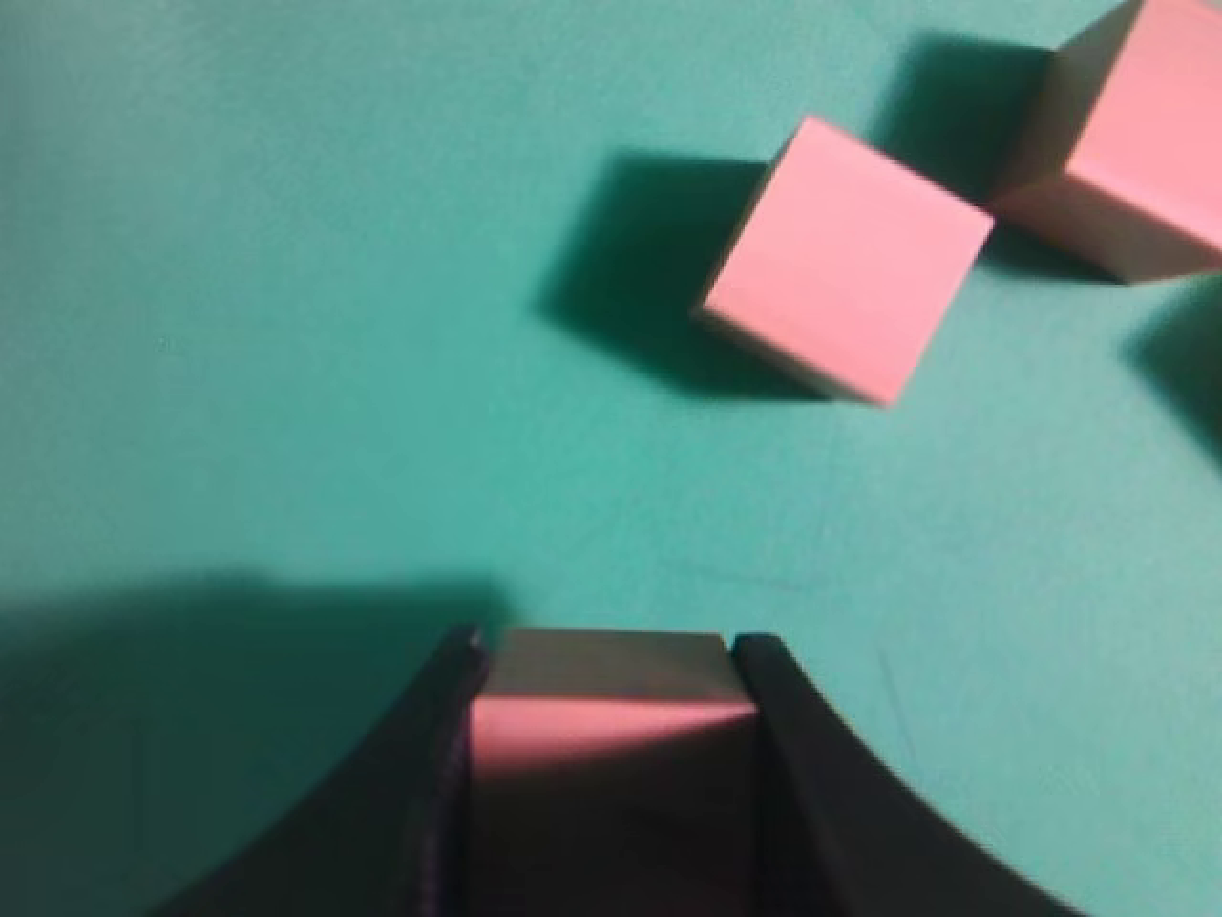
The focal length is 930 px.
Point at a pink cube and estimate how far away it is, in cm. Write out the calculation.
Location: (846, 266)
Edge pixels: (749, 216), (940, 320)
Apparent size = √((940 - 749)² + (320 - 216)²) = 217 px
Physical size ≈ 3.0 cm
Distance = focal length × physical size / apparent size = 930 × 3.0 / 217 = 12.9 cm
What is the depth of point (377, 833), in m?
0.074
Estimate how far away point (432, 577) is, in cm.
15.8
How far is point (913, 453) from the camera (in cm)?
16.1
